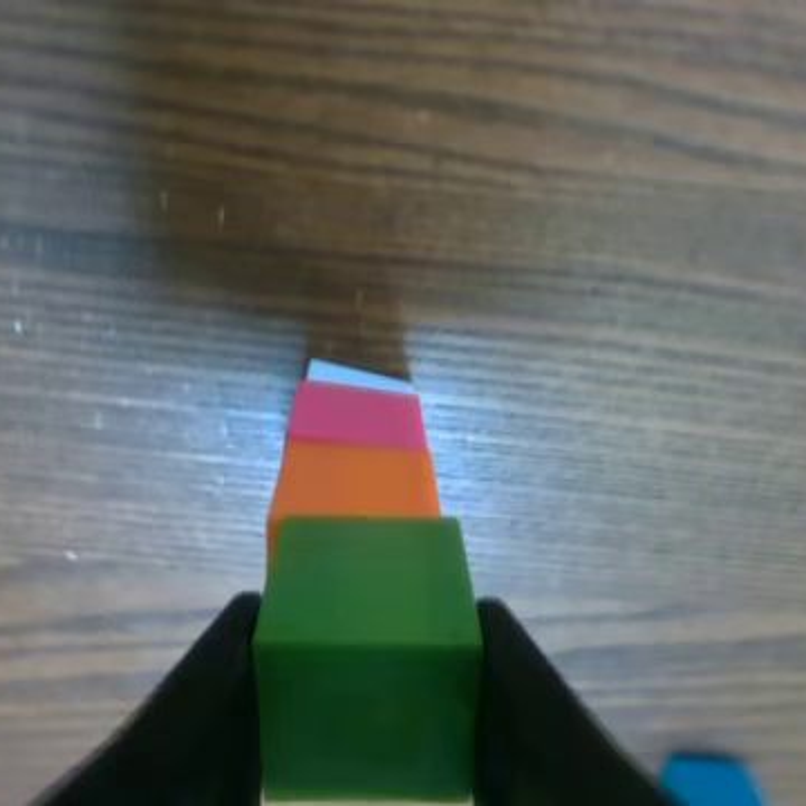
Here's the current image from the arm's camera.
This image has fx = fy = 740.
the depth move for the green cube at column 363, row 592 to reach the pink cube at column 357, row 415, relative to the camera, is farther
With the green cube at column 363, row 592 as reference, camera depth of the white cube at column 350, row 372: farther.
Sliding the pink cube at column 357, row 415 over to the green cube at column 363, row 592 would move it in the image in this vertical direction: down.
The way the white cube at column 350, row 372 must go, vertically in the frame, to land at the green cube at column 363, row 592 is down.
